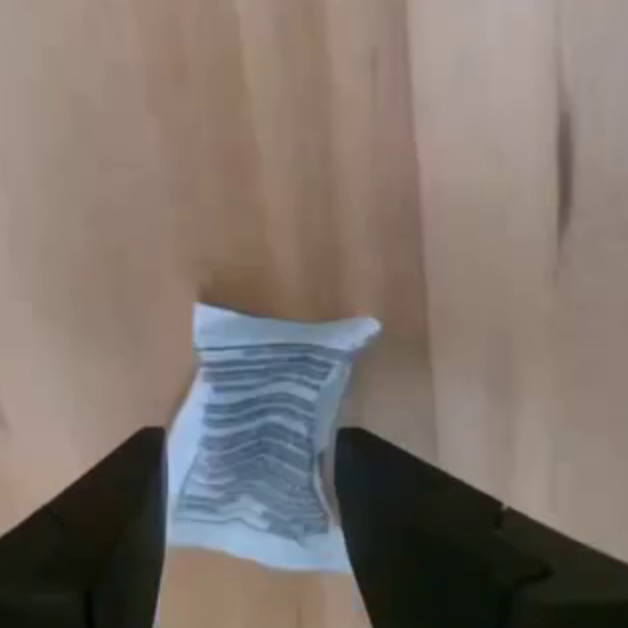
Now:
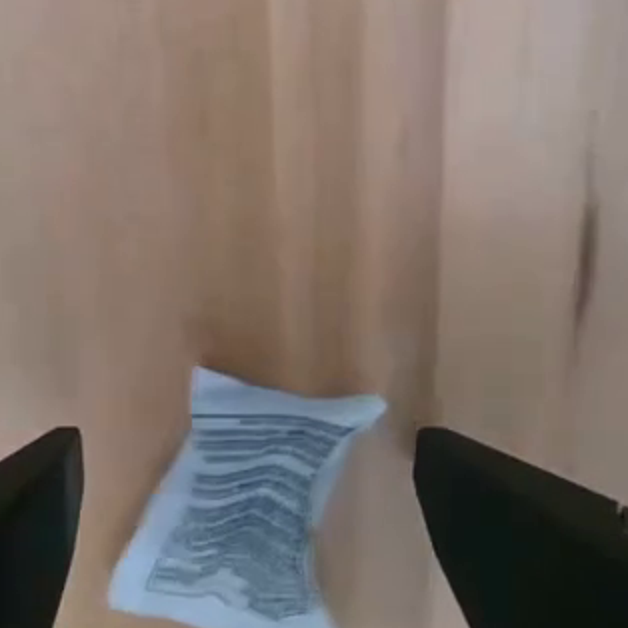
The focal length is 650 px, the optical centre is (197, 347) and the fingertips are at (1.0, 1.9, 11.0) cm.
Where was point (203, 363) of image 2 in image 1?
[202, 298]
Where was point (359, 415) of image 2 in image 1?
[354, 337]
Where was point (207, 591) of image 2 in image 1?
[231, 516]
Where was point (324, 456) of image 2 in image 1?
[325, 379]
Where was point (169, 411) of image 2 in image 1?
[176, 345]
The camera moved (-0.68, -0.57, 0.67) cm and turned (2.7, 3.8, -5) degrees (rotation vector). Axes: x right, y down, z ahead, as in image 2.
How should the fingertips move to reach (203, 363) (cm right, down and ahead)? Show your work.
Same point in image 1: (202, 298)
Lens distortion: small
With the camera's turn undone = (202, 298) rotated by (-2.7, -3.8, 5) degrees = (162, 327)
Parallax in x = 162 − 203 = -41 px
Pixels from centre = 162 − 197 = -35 px
Depth = (focal length × move right − pixels from centre × move ahead) ÷ parallax = (650 × (-0.68) − (-35) × 0.67) ÷ (-41) = (-442 − (-23.45)) ÷ (-41) = -418.55 ÷ (-41) = 10.2 cm
Right of the camera = (x − centre x) × depth ÷ focal length = (203 − 197) × 10.2 ÷ 650 = 0.1 cm
Down from the camera = (y − centre y) × depth ÷ focal length = (363 − 347) × 10.2 ÷ 650 = 0.3 cm
From the fingertips = (right, down, depth) − fingertips = (0.1, 0.3, 10.2) − (1.0, 1.9, 11.0) = (-0.9, -1.6, -0.8) cm
Would the fingertips close on that exact spot? no
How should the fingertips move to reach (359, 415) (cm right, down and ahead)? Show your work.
Same point in image 1: (354, 337)
Lens distortion: small
With the camera's turn undone = (354, 337) rotated by (-2.7, -3.8, 5) degrees = (308, 379)
Parallax in x = 308 − 359 = -51 px
Pixels from centre = 308 − 197 = 111 px
Depth = (focal length × move right − pixels from centre × move ahead) ÷ parallax = (650 × (-0.68) − 111 × 0.67) ÷ (-51) = (-442 − 74.37) ÷ (-51) = -516.37 ÷ (-51) = 10.1 cm
Right of the camera = (x − centre x) × depth ÷ focal length = (359 − 197) × 10.1 ÷ 650 = 2.5 cm
Down from the camera = (y − centre y) × depth ÷ focal length = (415 − 347) × 10.1 ÷ 650 = 1.1 cm
From the fingertips = (right, down, depth) − fingertips = (2.5, 1.1, 10.1) − (1.0, 1.9, 11.0) = (1.5, -0.8, -0.9) cm
Would the fingertips close on that exact spot? maybe
